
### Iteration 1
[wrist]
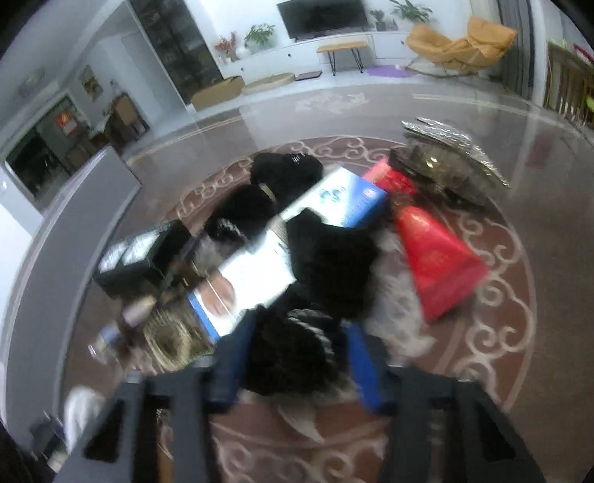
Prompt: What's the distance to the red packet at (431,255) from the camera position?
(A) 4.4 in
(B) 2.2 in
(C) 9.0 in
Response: A


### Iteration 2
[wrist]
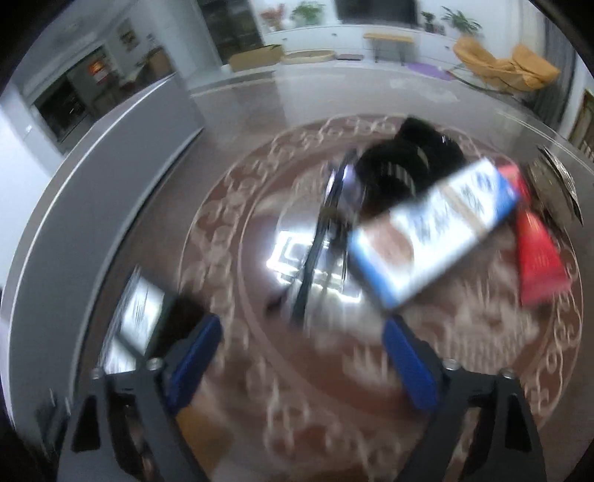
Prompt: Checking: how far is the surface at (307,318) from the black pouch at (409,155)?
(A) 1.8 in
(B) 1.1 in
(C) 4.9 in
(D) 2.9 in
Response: C

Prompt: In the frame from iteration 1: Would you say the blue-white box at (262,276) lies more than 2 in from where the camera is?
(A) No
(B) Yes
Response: B

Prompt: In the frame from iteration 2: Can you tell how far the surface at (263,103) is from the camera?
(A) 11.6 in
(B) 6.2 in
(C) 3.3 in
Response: A

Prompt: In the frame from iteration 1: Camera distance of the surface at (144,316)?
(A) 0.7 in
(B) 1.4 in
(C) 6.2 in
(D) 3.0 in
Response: C

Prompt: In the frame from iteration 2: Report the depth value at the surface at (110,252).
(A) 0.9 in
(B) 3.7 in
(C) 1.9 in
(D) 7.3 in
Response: D

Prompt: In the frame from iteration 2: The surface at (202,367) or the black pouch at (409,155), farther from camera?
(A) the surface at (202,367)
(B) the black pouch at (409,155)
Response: B

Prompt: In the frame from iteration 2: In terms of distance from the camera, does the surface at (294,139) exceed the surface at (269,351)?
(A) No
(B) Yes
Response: B

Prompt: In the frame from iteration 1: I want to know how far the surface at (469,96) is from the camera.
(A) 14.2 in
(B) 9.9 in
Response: B

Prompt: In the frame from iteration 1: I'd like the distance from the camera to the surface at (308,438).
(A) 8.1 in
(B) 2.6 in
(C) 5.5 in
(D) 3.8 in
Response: D

